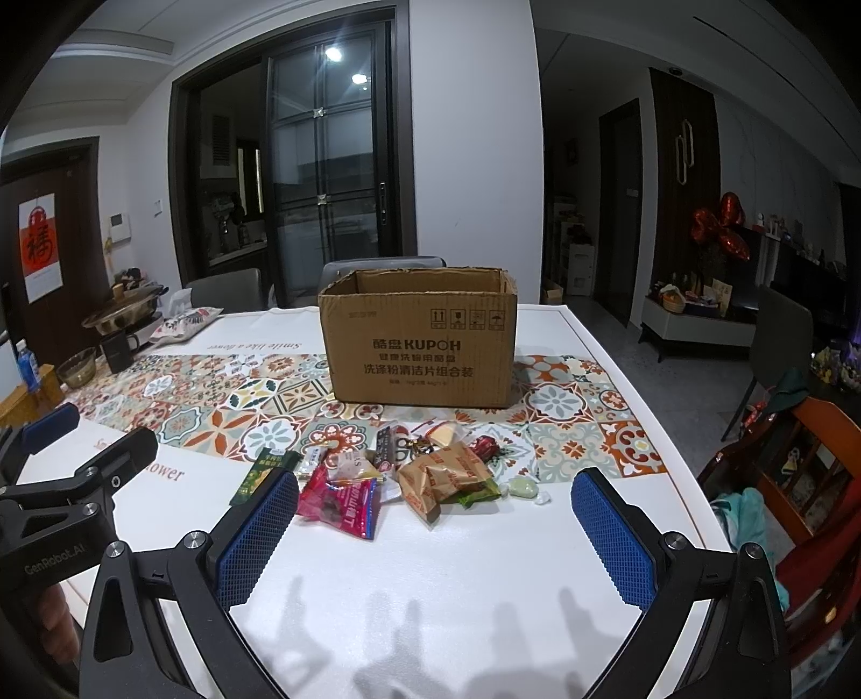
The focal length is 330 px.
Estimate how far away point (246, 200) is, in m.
2.960
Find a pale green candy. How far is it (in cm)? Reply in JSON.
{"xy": [521, 486], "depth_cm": 29.0}
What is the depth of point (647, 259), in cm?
214.4
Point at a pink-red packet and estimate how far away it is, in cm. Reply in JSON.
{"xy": [348, 508], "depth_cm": 25.9}
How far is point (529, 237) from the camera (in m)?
1.421
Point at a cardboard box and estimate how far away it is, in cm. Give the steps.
Pixel: (408, 336)
Opposite edges: (324, 337), (514, 337)
Span in the image = 514 - 324 = 190 px
Real span ≈ 22.6 cm
Distance from the camera = focal length * real span / span in the image = 330 * 22.6 / 190 = 39.3 cm
